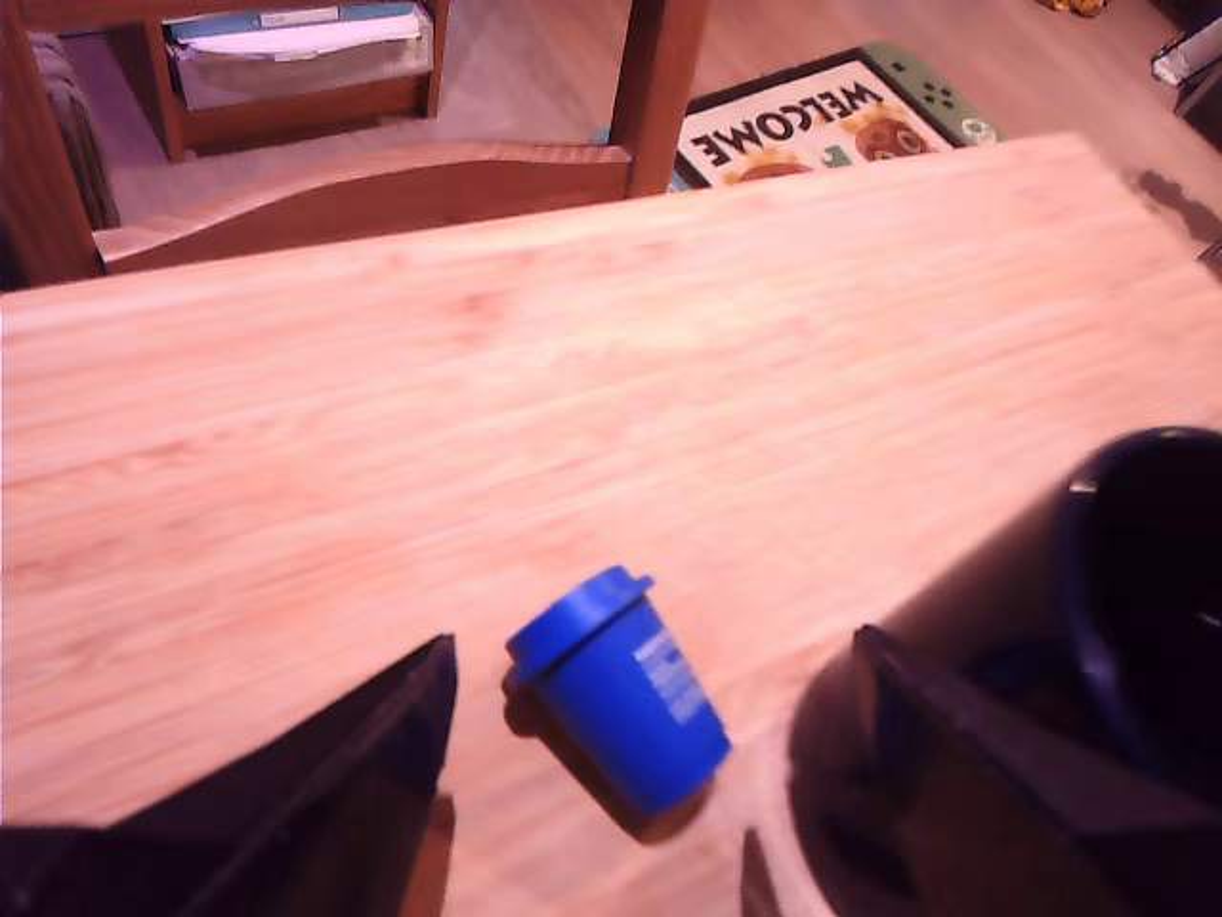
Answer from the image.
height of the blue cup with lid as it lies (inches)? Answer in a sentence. As it sits, the blue cup with lid is 1.5 in tall.
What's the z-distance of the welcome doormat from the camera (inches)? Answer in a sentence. The welcome doormat appears at a camera distance of 65.8 in.
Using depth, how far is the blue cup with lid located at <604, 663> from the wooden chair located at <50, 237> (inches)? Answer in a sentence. The real-world distance between the blue cup with lid located at <604, 663> and the wooden chair located at <50, 237> is approximately 12.6 in.
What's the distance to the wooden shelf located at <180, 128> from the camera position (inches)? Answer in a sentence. From where the picture was taken, the wooden shelf located at <180, 128> is about 45.2 in away.
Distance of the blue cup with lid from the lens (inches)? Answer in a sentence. The z-distance from the camera to the blue cup with lid is 6.5 in.
